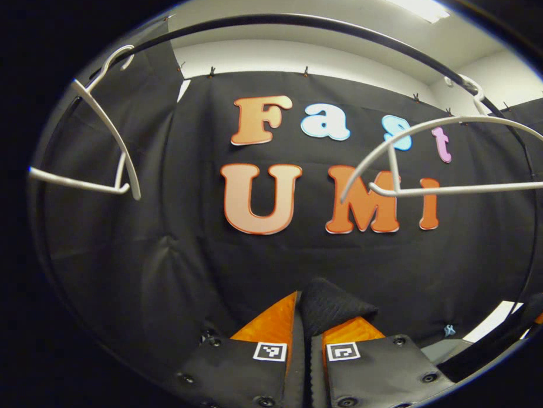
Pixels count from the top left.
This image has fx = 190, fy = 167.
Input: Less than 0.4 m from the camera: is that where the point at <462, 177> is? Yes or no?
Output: No
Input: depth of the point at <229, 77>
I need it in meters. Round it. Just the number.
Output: 0.87
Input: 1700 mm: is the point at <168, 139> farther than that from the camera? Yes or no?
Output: No
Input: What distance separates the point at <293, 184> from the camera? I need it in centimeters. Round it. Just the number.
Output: 69
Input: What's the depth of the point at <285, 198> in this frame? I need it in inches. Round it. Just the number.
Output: 27
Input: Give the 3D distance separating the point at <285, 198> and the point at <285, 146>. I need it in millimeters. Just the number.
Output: 250
